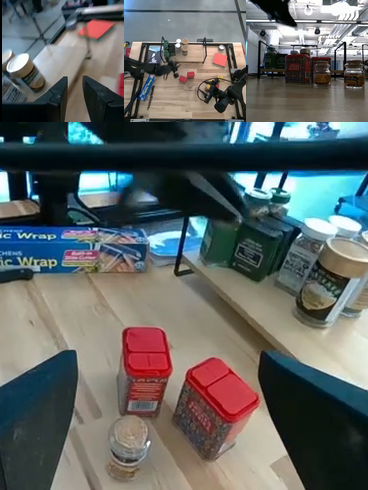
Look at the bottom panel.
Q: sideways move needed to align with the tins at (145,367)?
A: left 0.4 centimetres
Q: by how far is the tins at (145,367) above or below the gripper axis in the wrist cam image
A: down 11.1 centimetres
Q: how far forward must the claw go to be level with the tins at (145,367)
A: ~18.4 centimetres
